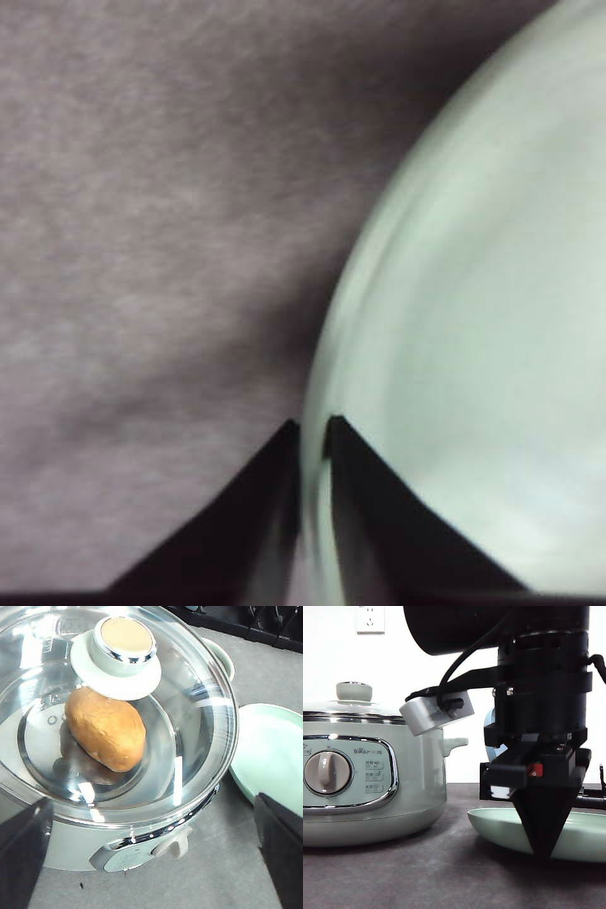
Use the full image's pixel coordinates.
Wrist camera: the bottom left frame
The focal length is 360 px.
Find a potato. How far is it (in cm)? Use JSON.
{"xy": [105, 729], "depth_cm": 32.6}
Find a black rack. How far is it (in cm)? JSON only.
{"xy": [252, 611], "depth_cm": 65.8}
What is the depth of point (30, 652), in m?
0.351
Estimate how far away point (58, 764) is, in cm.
36.4
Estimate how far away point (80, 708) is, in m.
0.331
